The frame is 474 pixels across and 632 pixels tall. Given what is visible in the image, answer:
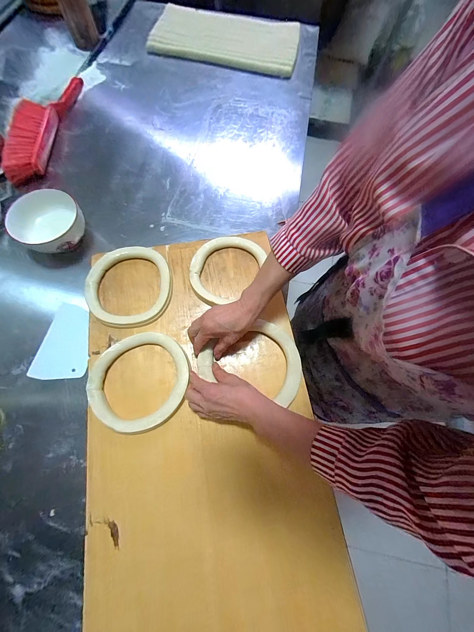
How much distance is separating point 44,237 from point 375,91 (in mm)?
2489

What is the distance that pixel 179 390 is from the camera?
1.418 feet

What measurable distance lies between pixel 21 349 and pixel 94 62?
0.949 metres

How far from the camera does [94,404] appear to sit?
1.371 ft

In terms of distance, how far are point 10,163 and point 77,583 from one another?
0.856 meters

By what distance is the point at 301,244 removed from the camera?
0.340 meters

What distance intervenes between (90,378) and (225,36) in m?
1.144

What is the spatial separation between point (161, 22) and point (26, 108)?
61.7 cm

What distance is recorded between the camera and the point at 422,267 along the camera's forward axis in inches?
7.56

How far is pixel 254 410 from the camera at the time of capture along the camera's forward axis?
0.351 meters

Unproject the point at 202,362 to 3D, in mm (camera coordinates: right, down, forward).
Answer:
(-64, 86, 436)

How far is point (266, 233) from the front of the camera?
0.565m

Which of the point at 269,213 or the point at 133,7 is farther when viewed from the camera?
the point at 133,7

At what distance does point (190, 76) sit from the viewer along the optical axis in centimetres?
77.4

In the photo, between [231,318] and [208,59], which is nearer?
[231,318]

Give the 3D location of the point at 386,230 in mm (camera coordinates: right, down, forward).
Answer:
(136, -78, 214)

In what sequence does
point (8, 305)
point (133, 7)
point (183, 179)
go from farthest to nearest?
1. point (133, 7)
2. point (183, 179)
3. point (8, 305)

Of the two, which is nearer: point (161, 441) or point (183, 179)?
point (161, 441)

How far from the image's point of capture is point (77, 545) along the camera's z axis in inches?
14.83

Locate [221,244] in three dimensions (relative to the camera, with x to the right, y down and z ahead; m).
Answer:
(-0.034, -0.163, 0.537)

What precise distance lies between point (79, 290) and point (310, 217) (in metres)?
0.489

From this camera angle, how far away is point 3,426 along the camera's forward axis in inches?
16.81

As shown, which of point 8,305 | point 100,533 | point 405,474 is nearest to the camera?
point 405,474
